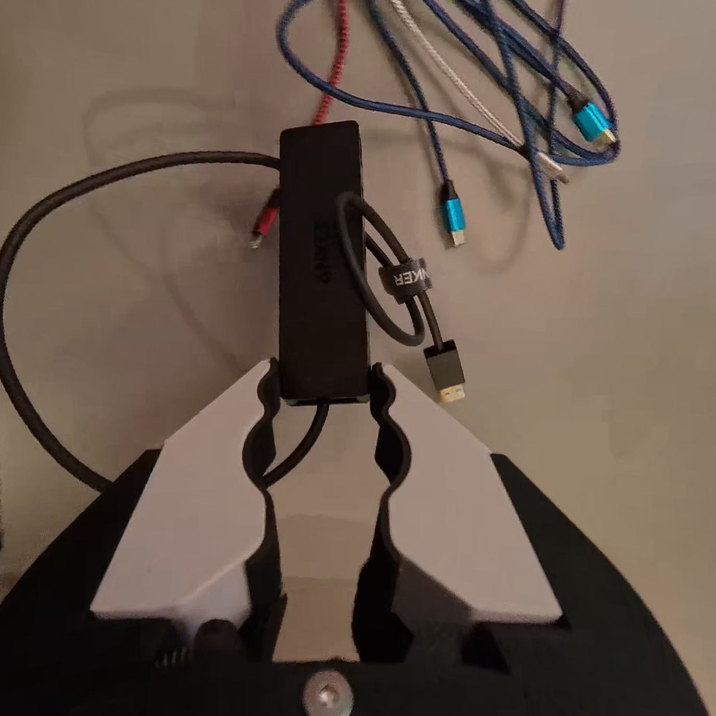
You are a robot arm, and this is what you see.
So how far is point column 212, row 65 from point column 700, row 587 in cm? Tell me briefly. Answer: Around 42cm, point to point.
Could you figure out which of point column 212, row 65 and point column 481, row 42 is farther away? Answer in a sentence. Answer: It would be point column 481, row 42.
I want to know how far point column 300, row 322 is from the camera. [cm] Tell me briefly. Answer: About 15cm from the camera.
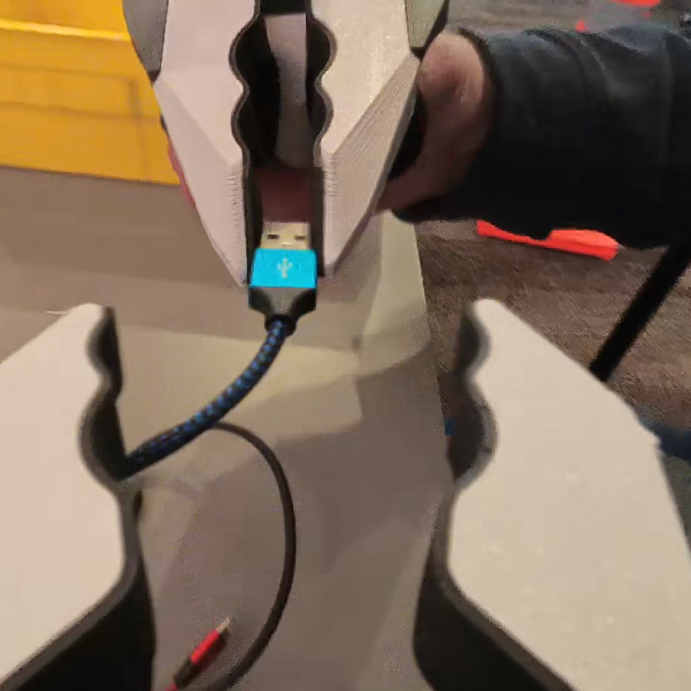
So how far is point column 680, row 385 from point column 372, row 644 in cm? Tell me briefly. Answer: Around 122cm, point to point.
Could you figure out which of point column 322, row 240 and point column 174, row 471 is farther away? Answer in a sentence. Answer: It would be point column 174, row 471.
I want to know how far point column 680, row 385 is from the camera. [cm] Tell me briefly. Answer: About 134cm from the camera.
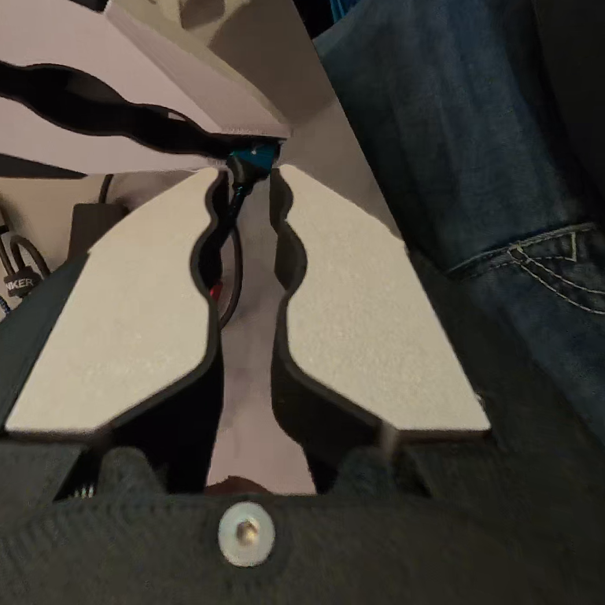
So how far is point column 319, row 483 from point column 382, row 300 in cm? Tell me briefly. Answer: Around 21cm, point to point.
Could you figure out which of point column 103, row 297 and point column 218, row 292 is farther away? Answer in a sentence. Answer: It would be point column 218, row 292.
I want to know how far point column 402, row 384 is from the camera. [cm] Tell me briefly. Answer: About 7cm from the camera.
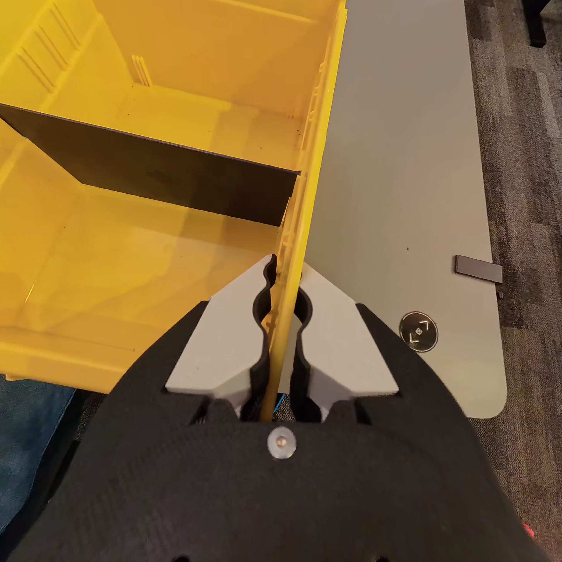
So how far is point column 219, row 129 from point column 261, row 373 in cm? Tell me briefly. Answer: Around 25cm, point to point.
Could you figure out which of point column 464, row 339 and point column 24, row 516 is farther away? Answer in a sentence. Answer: It would be point column 24, row 516.
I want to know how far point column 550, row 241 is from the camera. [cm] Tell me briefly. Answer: About 107cm from the camera.
